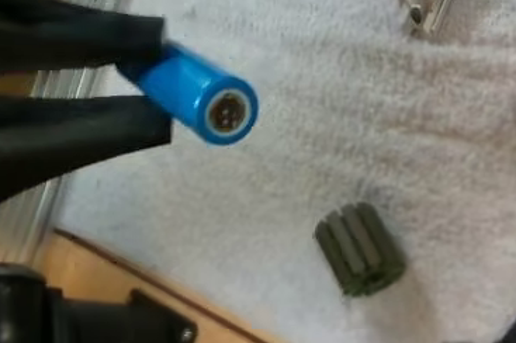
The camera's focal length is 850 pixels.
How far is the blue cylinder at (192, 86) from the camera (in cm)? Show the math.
Physical size ~ 1.7 cm
Endpoints: (171, 115), (210, 63)
Size in pixels = sqrt((210 - 171)**2 + (115 - 63)**2) = 65 px
Distance = focal length * physical size / size in pixels = 850 * 1.7 / 65 = 22.2 cm
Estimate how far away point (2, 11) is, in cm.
24.6
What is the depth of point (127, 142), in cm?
24.2
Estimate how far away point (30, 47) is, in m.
0.23
